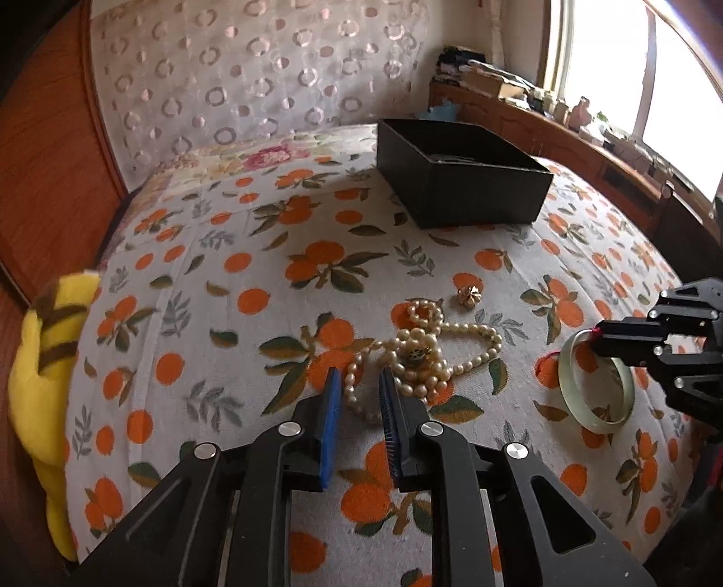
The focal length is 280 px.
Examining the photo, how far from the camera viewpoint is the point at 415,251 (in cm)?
18.9

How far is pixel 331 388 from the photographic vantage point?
104 millimetres

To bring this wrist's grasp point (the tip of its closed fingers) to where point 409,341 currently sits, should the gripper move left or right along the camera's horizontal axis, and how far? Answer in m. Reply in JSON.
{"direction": "right", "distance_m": 0.024}

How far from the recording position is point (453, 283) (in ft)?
0.560

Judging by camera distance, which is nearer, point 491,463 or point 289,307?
point 491,463

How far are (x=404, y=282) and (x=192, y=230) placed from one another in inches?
7.51

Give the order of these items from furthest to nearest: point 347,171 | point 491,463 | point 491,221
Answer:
1. point 347,171
2. point 491,221
3. point 491,463

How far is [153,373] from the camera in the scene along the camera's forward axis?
12.7 centimetres

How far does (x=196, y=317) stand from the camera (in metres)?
0.152

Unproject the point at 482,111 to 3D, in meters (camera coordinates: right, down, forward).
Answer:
(0.785, -1.266, 1.338)

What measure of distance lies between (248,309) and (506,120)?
5.877 ft

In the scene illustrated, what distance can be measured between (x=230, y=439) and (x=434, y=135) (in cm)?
31.9

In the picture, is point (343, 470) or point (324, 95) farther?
point (324, 95)

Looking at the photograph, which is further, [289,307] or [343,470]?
[289,307]

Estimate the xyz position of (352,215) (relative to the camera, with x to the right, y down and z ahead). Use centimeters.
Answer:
(-0.7, -7.4, 21.5)

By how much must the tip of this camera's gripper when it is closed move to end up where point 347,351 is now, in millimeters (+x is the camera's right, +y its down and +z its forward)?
(-7, -12, 10)

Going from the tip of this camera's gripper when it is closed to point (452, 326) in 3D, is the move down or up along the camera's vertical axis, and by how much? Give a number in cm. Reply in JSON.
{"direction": "up", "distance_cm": 2.4}

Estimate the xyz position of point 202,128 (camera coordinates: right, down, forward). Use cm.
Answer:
(-109.8, -123.6, 139.1)

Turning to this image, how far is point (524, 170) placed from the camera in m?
0.171

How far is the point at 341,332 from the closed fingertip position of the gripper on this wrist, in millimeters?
30

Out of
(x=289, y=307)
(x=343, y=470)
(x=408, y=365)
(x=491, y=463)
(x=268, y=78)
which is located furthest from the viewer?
(x=268, y=78)

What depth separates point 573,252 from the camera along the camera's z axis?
0.658 feet

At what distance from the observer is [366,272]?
176 mm

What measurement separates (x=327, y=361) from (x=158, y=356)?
0.106 metres

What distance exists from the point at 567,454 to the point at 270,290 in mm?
197

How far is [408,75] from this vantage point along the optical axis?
1532mm

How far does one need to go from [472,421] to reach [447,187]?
0.151 m
